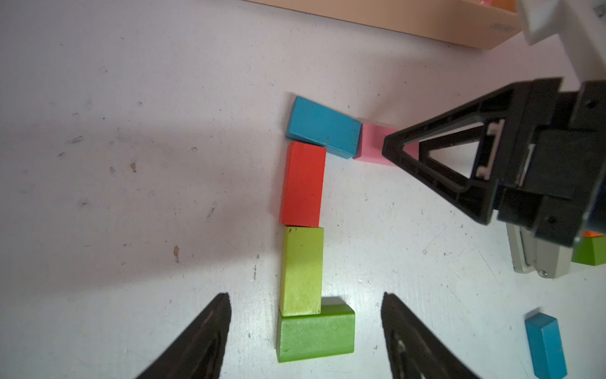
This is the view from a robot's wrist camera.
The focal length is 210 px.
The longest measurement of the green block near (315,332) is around 6.0 centimetres.
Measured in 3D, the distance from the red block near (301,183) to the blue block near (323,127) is 4.6 centimetres.
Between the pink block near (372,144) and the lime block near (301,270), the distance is 11.2 centimetres.
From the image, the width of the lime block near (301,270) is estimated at 3.1 centimetres.
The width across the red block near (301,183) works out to 3.0 centimetres.
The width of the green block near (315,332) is 3.0 centimetres.
